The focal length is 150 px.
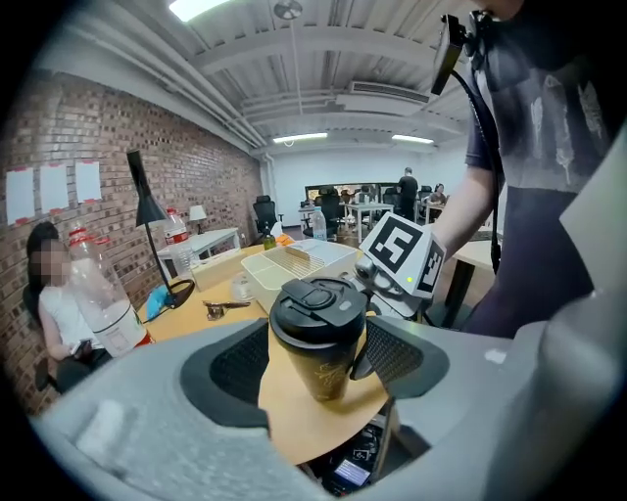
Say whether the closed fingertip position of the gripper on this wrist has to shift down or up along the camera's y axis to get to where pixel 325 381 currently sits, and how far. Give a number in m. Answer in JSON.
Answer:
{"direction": "down", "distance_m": 0.080}

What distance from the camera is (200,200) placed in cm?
172.8

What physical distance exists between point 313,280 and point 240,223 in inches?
127.32

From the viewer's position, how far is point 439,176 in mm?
3499

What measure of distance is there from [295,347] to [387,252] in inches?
5.15

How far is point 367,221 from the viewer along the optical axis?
13.610ft

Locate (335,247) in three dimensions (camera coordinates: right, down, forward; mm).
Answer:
(80, 0, 557)

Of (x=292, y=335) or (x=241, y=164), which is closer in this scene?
(x=292, y=335)

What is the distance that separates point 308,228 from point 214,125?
2473mm

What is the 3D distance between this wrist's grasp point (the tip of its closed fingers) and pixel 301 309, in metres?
0.019

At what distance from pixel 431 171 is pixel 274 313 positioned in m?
5.898

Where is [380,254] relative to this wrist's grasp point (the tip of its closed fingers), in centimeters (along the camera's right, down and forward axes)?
(6.8, -4.4, 5.2)

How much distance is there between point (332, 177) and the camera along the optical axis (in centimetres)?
425.6

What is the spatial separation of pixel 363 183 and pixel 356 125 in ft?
5.612

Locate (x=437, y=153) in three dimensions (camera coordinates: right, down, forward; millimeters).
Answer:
(3895, -2988, 3399)

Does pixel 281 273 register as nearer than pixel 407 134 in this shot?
Yes

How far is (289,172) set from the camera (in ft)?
13.726

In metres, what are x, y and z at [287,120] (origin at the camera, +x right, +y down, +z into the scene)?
(-0.631, -2.951, 2.798)

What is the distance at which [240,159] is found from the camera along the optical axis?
2.937m

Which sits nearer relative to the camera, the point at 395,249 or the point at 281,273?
the point at 395,249

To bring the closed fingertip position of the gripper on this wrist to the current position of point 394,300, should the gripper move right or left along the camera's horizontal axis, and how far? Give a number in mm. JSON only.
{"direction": "right", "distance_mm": 84}

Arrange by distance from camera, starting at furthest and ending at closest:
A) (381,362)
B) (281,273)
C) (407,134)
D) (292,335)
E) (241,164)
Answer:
(407,134), (241,164), (281,273), (292,335), (381,362)

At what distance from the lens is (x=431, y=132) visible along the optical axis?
9.295ft

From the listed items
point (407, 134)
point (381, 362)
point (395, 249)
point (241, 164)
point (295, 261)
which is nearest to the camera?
point (381, 362)

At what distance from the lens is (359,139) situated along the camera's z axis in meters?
3.523

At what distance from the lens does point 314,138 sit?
3.502 m

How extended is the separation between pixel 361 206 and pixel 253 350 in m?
2.961
